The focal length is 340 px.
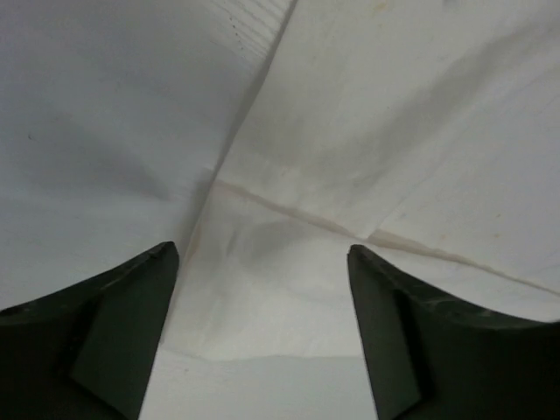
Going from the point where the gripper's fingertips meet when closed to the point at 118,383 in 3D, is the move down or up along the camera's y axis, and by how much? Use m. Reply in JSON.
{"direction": "down", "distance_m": 0.031}

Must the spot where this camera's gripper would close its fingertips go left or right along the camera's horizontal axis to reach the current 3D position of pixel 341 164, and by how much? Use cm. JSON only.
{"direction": "right", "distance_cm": 4.2}

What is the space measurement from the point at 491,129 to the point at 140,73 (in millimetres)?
190

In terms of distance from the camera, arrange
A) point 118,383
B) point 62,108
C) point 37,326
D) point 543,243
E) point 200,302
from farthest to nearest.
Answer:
1. point 543,243
2. point 200,302
3. point 62,108
4. point 118,383
5. point 37,326

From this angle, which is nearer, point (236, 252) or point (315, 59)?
point (315, 59)

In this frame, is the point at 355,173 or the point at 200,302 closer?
the point at 355,173

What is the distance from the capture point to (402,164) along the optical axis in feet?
0.640

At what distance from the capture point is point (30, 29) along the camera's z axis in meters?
0.124

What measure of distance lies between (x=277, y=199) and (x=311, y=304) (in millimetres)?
90

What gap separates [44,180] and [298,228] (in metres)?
0.129

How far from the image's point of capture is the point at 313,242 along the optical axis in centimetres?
20.9

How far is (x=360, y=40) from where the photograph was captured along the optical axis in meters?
0.153

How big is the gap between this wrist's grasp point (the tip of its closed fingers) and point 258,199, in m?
0.042

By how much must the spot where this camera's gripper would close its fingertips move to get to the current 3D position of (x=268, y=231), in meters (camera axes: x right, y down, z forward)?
(0.002, -0.006, 0.047)

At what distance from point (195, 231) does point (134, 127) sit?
62 mm

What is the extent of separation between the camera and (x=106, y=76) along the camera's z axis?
0.137m

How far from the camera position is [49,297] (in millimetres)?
88

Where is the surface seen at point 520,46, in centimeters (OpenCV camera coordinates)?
(12.6, -8.5, 17.4)

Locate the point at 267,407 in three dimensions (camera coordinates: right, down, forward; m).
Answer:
(-0.005, 0.168, 0.295)

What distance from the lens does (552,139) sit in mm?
213

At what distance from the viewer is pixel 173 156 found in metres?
0.161

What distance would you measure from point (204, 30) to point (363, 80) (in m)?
0.076

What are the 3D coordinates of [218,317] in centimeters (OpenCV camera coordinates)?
(-3.6, 6.7, 22.2)

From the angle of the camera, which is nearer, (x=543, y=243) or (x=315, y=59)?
(x=315, y=59)

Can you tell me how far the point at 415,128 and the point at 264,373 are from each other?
20.7cm

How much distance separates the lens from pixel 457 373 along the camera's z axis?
0.060 metres

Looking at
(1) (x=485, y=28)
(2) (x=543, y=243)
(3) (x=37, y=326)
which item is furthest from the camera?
(2) (x=543, y=243)
